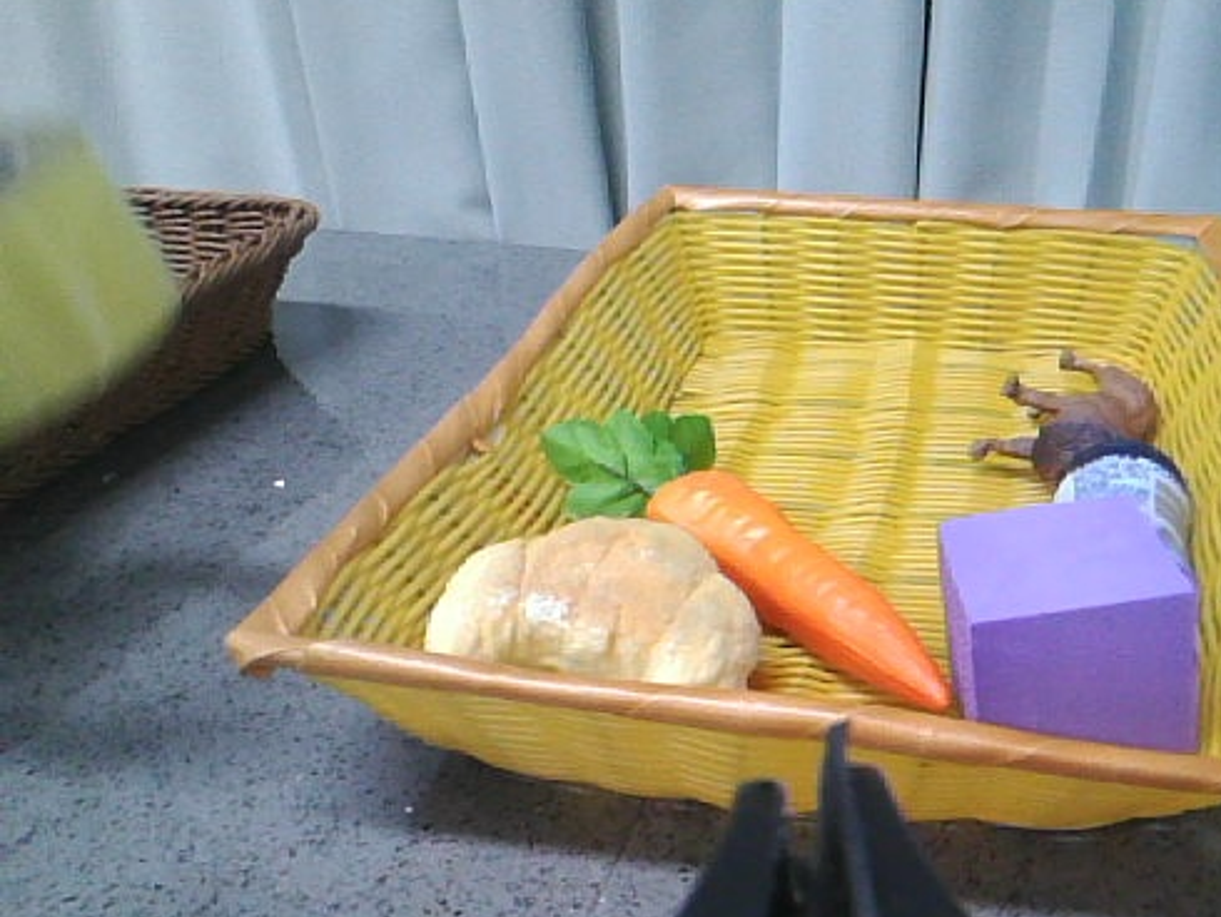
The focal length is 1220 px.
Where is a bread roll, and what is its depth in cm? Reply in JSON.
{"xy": [594, 611], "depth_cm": 35.4}
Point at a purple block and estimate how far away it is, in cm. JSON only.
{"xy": [1065, 626], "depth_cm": 32.5}
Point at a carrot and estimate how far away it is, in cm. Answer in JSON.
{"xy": [801, 586], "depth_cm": 39.8}
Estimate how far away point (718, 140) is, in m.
0.765
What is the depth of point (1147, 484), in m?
0.411
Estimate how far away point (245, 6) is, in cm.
78.2
